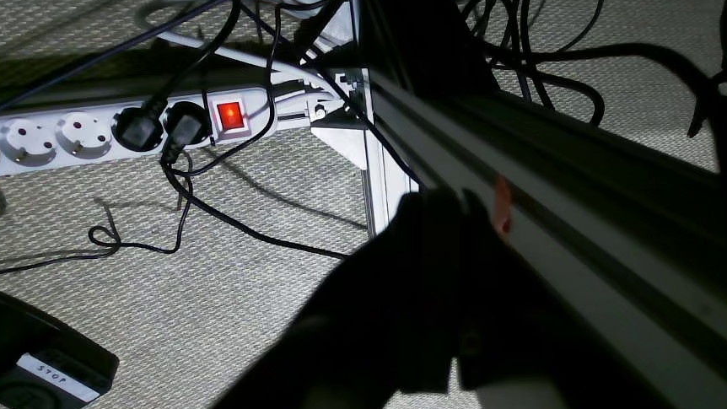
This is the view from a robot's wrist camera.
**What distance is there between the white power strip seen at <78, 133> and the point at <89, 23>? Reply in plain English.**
Just about 12.1 centimetres.

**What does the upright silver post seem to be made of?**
Metal, probably aluminium

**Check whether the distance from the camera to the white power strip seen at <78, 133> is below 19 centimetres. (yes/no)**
no

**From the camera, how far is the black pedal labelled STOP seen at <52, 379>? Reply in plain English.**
The camera is 61.9 centimetres from the black pedal labelled STOP seen at <52, 379>.

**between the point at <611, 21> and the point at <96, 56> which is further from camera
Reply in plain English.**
The point at <611, 21> lies farther out.

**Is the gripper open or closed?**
It looks closed, though it's very dark.

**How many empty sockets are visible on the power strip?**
There are two empty sockets.

